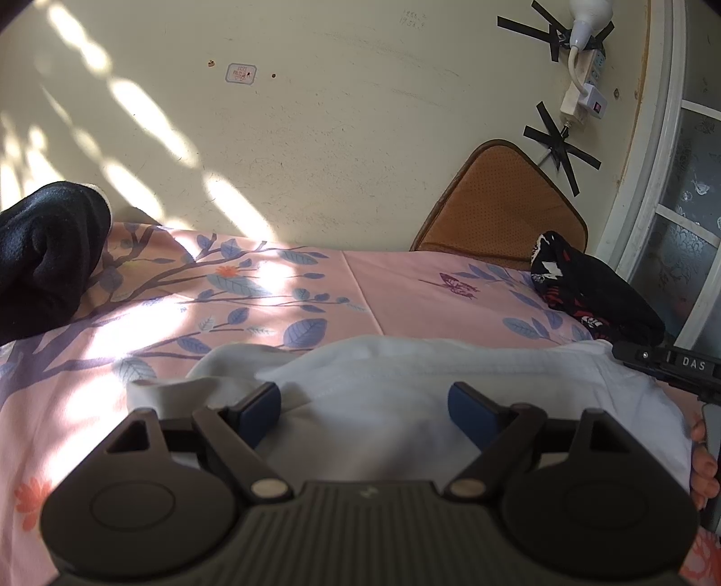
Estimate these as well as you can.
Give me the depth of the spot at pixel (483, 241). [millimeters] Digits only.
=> 491
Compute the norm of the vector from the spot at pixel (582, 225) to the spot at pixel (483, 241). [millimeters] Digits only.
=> 269
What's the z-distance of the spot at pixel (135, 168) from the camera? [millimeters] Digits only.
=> 305
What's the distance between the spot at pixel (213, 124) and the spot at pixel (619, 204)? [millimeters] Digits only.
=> 761
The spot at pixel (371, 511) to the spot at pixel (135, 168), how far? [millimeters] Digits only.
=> 429
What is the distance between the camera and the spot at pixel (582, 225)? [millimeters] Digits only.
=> 560
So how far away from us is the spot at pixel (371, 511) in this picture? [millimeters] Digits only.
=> 54
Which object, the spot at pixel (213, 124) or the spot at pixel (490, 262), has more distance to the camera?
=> spot at pixel (490, 262)
